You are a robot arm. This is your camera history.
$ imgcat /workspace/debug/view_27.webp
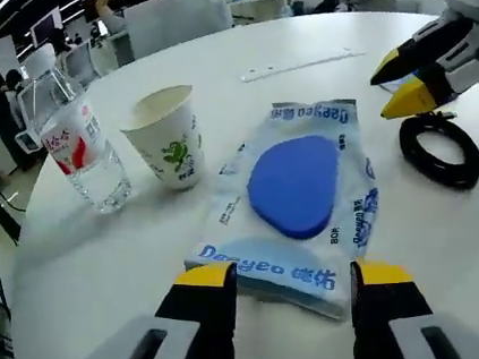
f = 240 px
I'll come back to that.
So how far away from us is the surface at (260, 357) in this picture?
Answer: Looking through the camera, the surface at (260, 357) is about 11.7 centimetres away.
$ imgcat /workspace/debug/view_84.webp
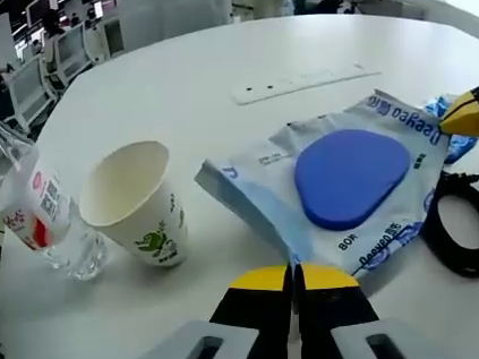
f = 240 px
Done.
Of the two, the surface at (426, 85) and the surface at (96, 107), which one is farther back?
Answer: Looking at the surface at (426, 85) and the surface at (96, 107), the one further back is the surface at (96, 107).
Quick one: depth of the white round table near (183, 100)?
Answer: The z-distance from the camera to the white round table near (183, 100) is 37.0 centimetres.
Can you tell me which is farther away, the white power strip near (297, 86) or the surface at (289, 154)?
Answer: Measured from the camera, the farther of the white power strip near (297, 86) and the surface at (289, 154) is the white power strip near (297, 86).
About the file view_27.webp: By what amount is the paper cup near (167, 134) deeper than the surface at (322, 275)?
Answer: From the camera, the paper cup near (167, 134) is more distant than the surface at (322, 275) by 5.0 centimetres.
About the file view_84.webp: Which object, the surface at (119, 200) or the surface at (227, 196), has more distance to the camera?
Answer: Seen from the camera, of the surface at (119, 200) and the surface at (227, 196) the further one is the surface at (119, 200).
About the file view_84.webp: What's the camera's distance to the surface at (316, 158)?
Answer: Measured from the camera, the surface at (316, 158) is 16.7 centimetres away.
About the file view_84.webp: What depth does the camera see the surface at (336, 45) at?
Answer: The distance from the camera to the surface at (336, 45) is 48.6 centimetres.
